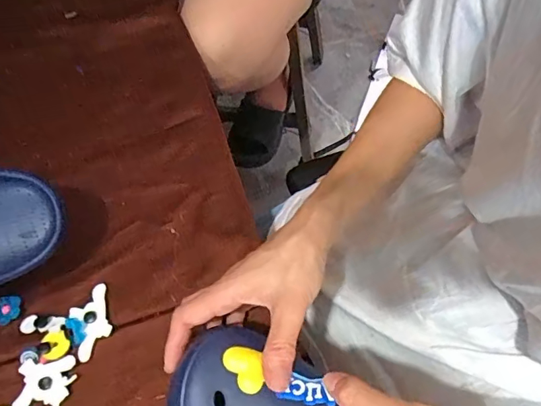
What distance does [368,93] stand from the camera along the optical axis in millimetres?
1329

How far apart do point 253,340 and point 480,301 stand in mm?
202

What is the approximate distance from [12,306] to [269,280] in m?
0.245

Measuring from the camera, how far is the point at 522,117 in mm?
282

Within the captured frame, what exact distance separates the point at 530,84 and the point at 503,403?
0.886ft

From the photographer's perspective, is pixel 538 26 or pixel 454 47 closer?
pixel 538 26

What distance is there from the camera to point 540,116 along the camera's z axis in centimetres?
26.5

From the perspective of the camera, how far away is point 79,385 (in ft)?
1.263

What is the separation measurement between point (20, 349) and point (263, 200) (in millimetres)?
860

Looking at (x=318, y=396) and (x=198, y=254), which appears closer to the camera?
(x=318, y=396)

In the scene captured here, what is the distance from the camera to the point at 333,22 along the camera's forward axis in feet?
4.808

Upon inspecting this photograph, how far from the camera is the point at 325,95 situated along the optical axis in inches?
52.45

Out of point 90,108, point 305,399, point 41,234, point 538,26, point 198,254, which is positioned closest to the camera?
point 538,26

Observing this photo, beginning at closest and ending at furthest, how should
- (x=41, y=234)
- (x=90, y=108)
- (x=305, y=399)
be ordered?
(x=305, y=399) → (x=41, y=234) → (x=90, y=108)

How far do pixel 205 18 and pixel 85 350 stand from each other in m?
0.418

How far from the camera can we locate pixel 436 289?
0.421 m

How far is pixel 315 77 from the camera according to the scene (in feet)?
4.488

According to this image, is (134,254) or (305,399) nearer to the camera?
(305,399)

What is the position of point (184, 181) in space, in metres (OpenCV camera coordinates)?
(-0.086, -0.022, 0.466)

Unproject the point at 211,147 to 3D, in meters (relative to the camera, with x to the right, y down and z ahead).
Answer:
(-0.060, -0.057, 0.476)

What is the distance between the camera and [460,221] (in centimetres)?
42.2

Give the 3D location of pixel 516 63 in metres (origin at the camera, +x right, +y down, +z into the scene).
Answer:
(0.157, -0.089, 0.293)

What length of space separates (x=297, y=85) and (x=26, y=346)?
765 millimetres
